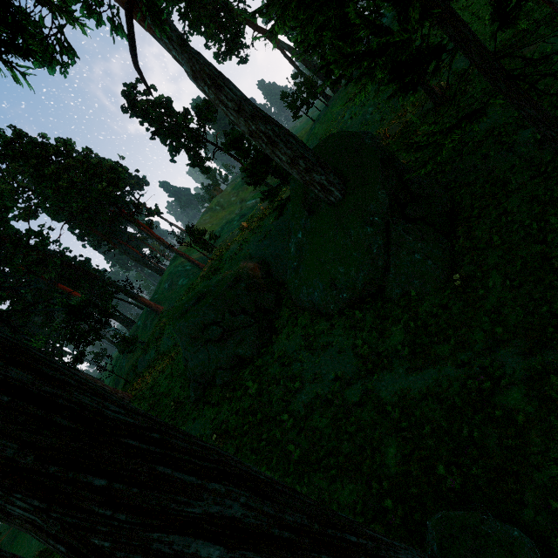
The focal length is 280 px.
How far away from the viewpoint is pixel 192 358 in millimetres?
16641

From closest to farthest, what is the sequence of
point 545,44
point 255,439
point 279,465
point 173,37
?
point 279,465 < point 255,439 < point 173,37 < point 545,44

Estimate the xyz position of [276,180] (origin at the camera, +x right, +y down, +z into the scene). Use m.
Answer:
(-0.46, -20.50, 58.31)

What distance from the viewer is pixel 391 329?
38.8ft

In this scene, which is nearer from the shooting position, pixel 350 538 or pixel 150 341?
pixel 350 538

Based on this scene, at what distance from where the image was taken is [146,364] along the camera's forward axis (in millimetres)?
28375

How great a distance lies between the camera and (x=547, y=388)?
6.48m

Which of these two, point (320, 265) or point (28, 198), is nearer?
point (320, 265)

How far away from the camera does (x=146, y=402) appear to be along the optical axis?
799 inches

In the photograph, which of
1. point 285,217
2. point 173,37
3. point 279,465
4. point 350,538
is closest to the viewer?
point 350,538

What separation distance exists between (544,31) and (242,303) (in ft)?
78.8

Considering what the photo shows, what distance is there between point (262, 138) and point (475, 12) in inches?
977

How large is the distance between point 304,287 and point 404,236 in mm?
5763

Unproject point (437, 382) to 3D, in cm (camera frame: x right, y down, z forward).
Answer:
(486, 317, 856)

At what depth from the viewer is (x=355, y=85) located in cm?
904

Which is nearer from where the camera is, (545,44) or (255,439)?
(255,439)

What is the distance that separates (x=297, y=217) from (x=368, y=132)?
575 centimetres

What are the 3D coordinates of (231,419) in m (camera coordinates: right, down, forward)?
(-2.24, 6.65, 13.18)

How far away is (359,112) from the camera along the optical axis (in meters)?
30.0

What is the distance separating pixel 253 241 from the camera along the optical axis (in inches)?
971

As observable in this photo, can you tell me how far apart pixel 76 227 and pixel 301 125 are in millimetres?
62544

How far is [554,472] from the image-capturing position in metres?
5.54

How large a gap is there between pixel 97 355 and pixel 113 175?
50370mm
